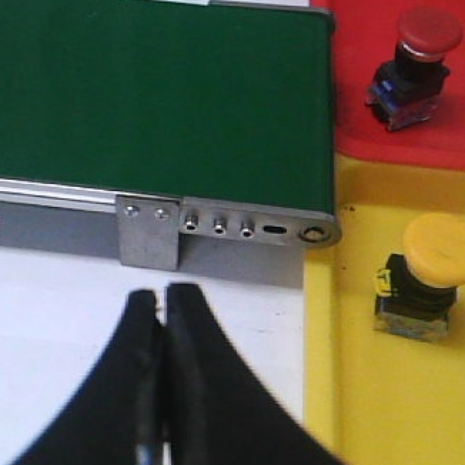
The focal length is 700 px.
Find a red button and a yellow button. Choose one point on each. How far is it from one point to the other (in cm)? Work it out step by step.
Red button: at (428, 30), depth ≈ 41.4 cm
Yellow button: at (444, 248), depth ≈ 32.6 cm
Difference across the image ≈ 11.8 cm
Depth difference = 41.4 - 32.6 = 8.8 cm
Distance = sqrt(difference across the image^2 + depth difference^2) = sqrt(11.8^2 + 8.8^2) = 14.7 cm
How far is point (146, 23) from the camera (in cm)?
42.9
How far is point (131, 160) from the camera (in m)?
0.36
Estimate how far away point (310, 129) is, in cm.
37.9
